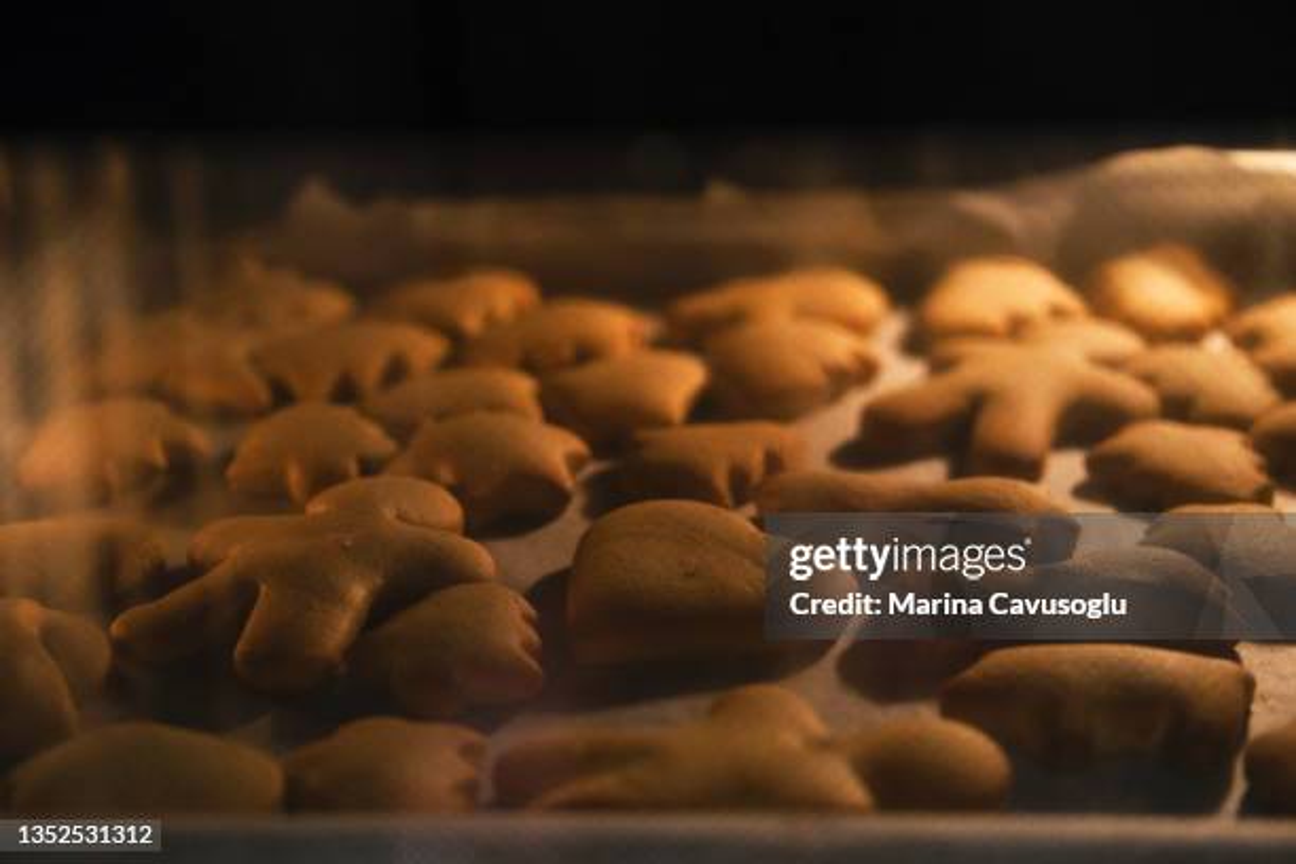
What depth does the camera see the cookie dough shape @ x=752, y=763 at? Tell me briefly.
=> Looks like 437 millimetres.
how long is the cookie dough shape @ x=752, y=763 actually, not in the image
Answer in a sentence.
=> It's 88 millimetres long.
